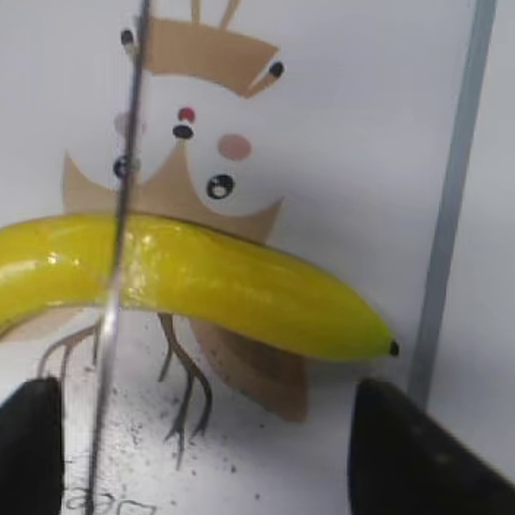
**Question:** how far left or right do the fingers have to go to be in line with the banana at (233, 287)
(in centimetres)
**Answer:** right by 1.1 cm

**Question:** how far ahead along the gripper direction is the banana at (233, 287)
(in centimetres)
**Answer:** approx. 12.8 cm

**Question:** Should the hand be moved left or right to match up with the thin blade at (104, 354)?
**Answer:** left

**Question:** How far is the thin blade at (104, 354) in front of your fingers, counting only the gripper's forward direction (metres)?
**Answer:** approx. 0.143 m

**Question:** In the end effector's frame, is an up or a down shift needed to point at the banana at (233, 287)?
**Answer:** down

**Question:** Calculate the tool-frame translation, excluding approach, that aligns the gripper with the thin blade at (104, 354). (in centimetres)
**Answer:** left by 3.7 cm, down by 6.5 cm

